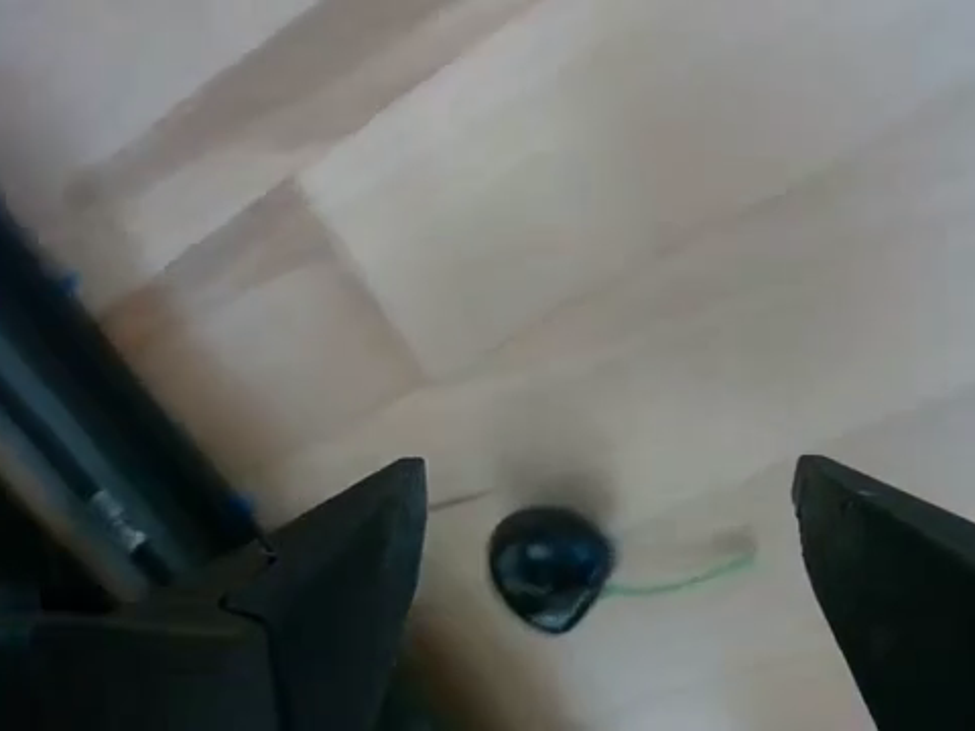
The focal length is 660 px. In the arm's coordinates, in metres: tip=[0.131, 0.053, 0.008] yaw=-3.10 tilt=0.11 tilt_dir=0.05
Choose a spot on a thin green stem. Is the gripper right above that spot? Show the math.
Thin green stem: pixel (681, 583)
Going straight down, the gripper lands at: (596, 424)
Offset right in the picture ~ 0.020 m
Offset up in the picture ~ -0.039 m
Picture right, in the arm's axes = (cos(yaw), sin(yaw)) = (cos(-3.10), sin(-3.10)) = (-0.999, -0.042)
Picture up, in the arm's axes = (-sin(yaw), cos(yaw)) = (0.042, -0.999)
Move = offset right * picture right + offset up * picture up = 0.020 * (-0.999, -0.042) + (-0.039) * (0.042, -0.999) = (-0.022, 0.038) m
New position = tip + move = (0.131, 0.053) + (-0.022, 0.038) = (0.109, 0.091) m
Length of the move = sqrt((-0.022)**2 + 0.038**2) = 0.044 m
Lined up (within 0.02 m)? 0.044 >= 0.02, so no
